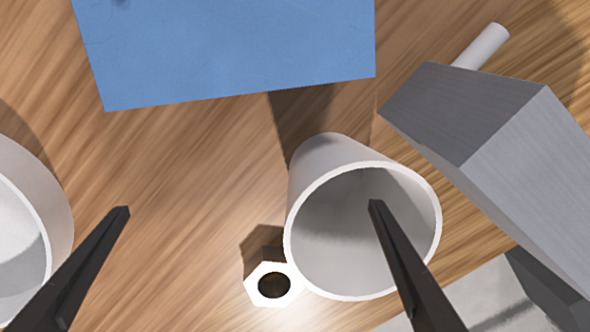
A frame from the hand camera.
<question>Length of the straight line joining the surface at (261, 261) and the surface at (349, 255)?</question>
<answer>approx. 3 inches</answer>
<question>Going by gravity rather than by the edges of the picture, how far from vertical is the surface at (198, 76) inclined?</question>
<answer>approx. 90 degrees</answer>
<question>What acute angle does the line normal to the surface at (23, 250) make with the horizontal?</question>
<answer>approx. 90 degrees</answer>
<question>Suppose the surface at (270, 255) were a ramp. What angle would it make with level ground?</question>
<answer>approx. 90 degrees</answer>
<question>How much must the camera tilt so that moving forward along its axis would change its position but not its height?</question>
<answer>approx. 68 degrees</answer>
